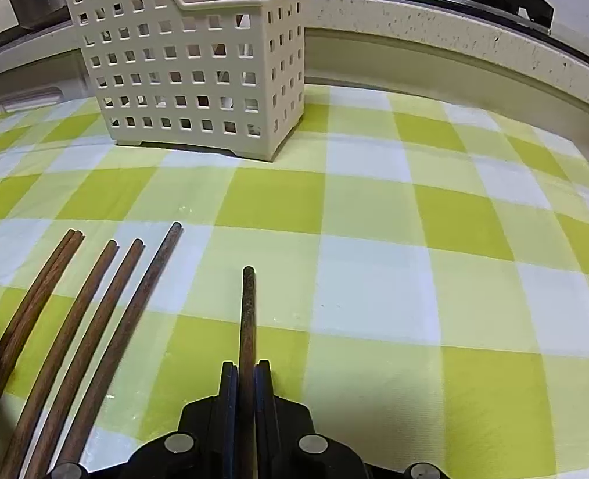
Q: Depth reading at the cream perforated plastic basket @ (x=197, y=72)?
(A) 8 inches
(B) 20 inches
(C) 12 inches
A: A
Q: Now determine: the surface at (x=212, y=356) or the surface at (x=255, y=125), which is farther from the camera?
(A) the surface at (x=255, y=125)
(B) the surface at (x=212, y=356)
A: A
Q: How much farther off is the surface at (x=297, y=174) than the surface at (x=399, y=360)?
(A) 2 inches
(B) 10 inches
(C) 4 inches
(D) 6 inches
A: C
Q: Give me the depth of the surface at (x=267, y=218).
(A) 12 inches
(B) 8 inches
(C) 19 inches
A: B
